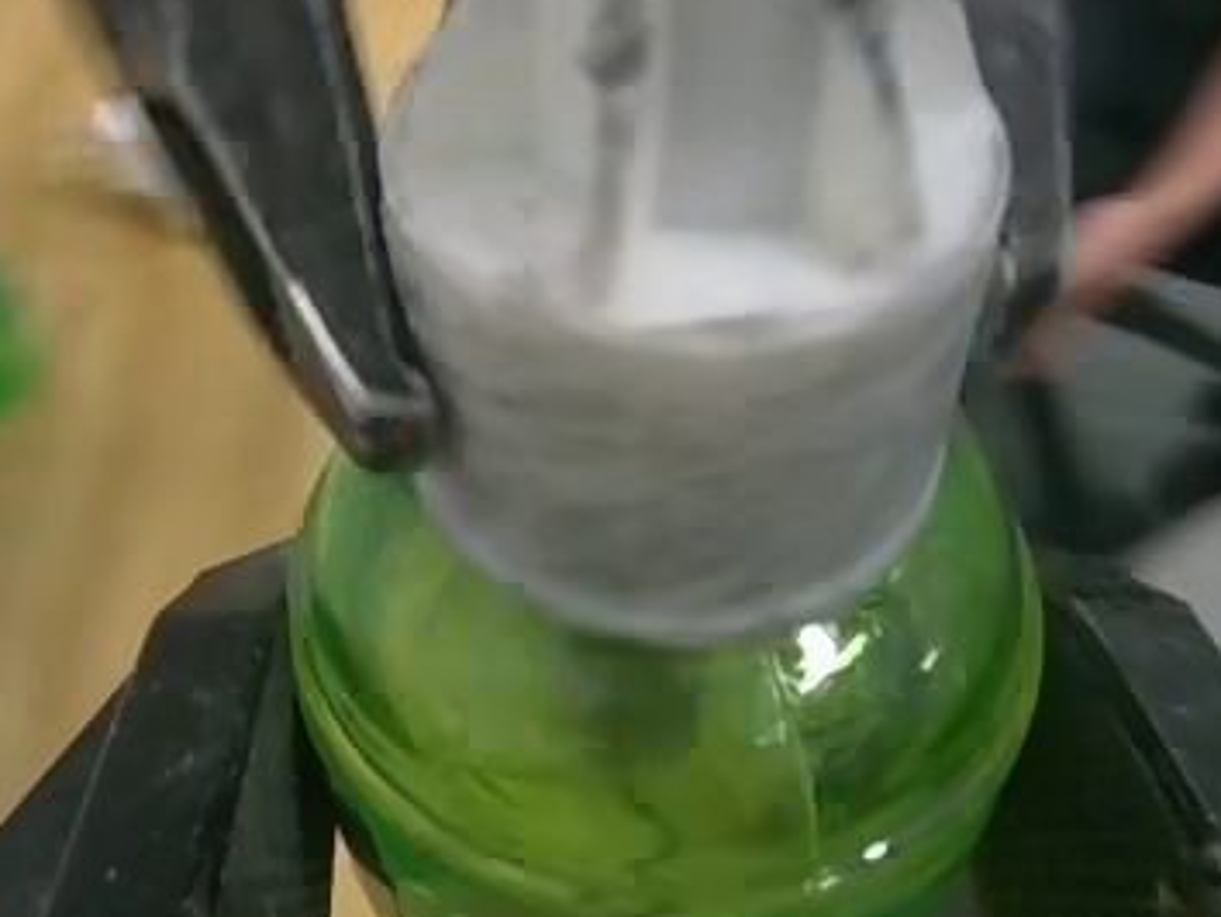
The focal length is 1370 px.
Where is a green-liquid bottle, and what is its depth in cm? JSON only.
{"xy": [650, 853], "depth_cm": 6.5}
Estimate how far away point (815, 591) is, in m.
0.062
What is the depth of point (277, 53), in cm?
6.4
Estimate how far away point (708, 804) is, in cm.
6.5
